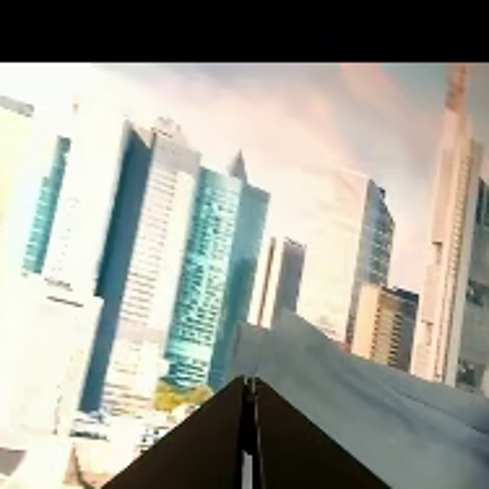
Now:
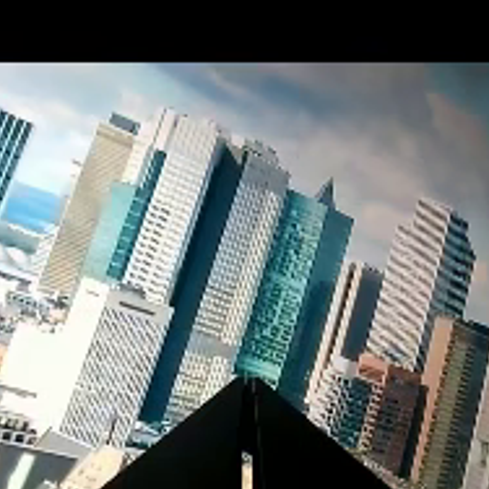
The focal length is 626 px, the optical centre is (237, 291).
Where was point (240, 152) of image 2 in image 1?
[149, 134]
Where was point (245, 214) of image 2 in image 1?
[160, 197]
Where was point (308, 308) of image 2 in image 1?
[232, 287]
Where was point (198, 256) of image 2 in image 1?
[118, 243]
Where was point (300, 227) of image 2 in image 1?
[216, 205]
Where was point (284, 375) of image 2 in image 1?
[215, 356]
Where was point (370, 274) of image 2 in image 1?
[292, 248]
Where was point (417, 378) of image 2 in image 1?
[347, 349]
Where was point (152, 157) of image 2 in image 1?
[55, 144]
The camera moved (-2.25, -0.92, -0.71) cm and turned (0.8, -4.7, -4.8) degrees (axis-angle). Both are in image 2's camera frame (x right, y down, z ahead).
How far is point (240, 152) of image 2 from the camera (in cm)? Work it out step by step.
Same point in image 1: (149, 134)
Lens distortion: small
Without the rotation = (149, 134) rotated by (-0.8, 4.7, 4.8) degrees = (214, 140)
Parallax in x = 214 − 240 = -26 px
Pixels from centre = 214 − 237 = -23 px
Depth = (focal length × move right − pixels from centre × move ahead) ÷ parallax = (626 × (-2.25) − (-23) × (-0.71)) ÷ (-26) = (-1408.5 − 16.33) ÷ (-26) = -1424.83 ÷ (-26) = 54.8 cm
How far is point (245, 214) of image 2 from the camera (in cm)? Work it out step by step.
Same point in image 1: (160, 197)
Lens distortion: small
Without the rotation = (160, 197) rotated by (-0.8, 4.7, 4.8) degrees = (219, 203)
Parallax in x = 219 − 245 = -26 px
Pixels from centre = 219 − 237 = -18 px
Depth = (focal length × move right − pixels from centre × move ahead) ÷ parallax = (626 × (-2.25) − (-18) × (-0.71)) ÷ (-26) = (-1408.5 − 12.78) ÷ (-26) = -1421.28 ÷ (-26) = 54.7 cm
